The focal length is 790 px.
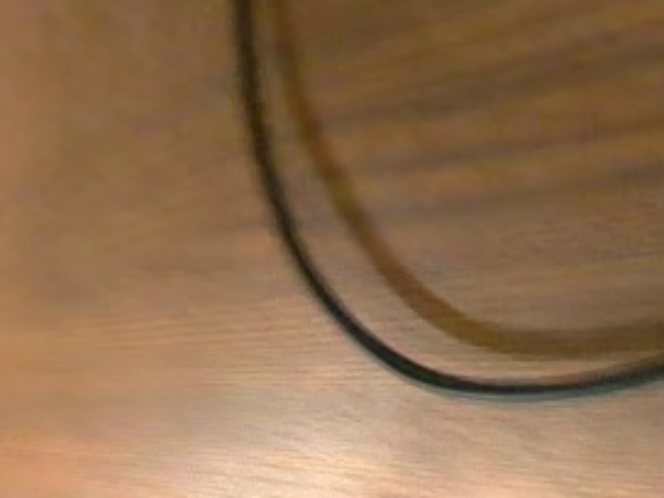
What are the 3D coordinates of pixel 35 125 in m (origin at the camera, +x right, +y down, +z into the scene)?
(-0.101, -0.042, 0.271)

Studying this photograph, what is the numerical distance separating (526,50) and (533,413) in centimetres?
7.5

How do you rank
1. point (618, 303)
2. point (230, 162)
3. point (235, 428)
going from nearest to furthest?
point (618, 303) < point (230, 162) < point (235, 428)

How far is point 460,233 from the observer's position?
17.0 cm

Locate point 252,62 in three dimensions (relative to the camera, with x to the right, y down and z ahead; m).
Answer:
(-0.020, -0.047, 0.197)

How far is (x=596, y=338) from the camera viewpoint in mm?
155

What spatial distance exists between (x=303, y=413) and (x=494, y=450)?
0.058 m

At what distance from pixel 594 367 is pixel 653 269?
0.079 feet

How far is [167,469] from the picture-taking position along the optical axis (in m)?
0.267

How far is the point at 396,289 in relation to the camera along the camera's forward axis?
185 millimetres

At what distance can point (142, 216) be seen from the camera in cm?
24.2

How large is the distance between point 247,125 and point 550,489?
113 millimetres

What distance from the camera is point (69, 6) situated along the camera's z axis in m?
0.242

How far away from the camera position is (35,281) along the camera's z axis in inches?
11.65

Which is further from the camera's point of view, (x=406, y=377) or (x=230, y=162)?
(x=230, y=162)

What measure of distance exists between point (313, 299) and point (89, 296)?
0.106 meters

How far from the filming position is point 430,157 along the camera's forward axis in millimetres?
170

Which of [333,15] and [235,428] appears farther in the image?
[235,428]

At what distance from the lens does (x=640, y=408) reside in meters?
0.152

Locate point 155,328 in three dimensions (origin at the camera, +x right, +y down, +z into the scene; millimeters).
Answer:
(-56, 25, 253)

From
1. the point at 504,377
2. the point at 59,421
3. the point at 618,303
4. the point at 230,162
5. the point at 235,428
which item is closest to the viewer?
the point at 618,303

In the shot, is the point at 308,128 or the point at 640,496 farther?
the point at 308,128
